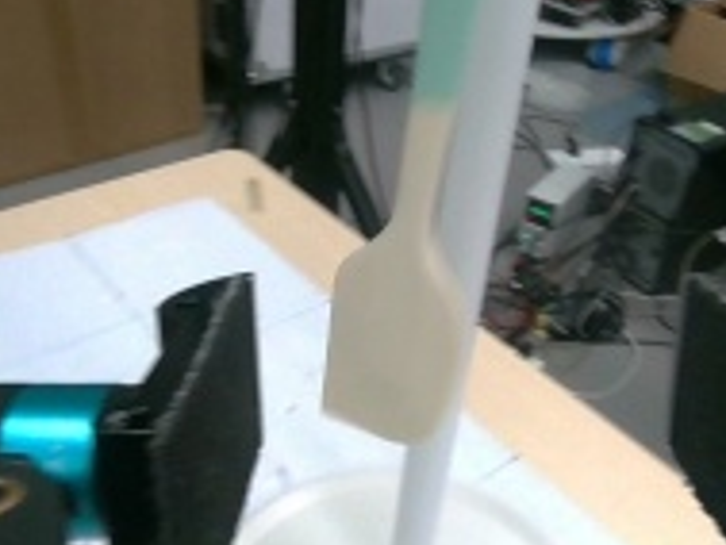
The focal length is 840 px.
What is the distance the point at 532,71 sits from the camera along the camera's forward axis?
2794 mm

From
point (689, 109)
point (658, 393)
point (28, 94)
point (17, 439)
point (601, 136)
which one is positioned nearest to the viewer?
point (17, 439)

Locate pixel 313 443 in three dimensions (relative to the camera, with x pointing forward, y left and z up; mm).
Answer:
(523, 31, -108)

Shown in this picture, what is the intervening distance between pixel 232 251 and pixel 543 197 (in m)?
1.277

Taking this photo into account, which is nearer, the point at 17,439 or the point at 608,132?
the point at 17,439

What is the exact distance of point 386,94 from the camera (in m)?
2.727

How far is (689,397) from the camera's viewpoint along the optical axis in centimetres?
9.7

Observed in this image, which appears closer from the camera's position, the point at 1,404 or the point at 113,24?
the point at 1,404

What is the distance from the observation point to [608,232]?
6.076ft

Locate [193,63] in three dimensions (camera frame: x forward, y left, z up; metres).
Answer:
(2.200, 0.437, 0.541)

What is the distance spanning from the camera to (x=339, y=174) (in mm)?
1678

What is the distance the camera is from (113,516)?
0.070 metres

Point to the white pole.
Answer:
(459,266)

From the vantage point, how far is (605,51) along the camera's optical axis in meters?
2.818

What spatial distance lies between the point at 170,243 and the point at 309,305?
5.61 inches

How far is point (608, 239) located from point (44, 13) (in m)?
1.356

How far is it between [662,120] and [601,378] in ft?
1.741

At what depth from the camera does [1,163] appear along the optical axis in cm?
200.7

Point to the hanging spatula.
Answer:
[401,324]
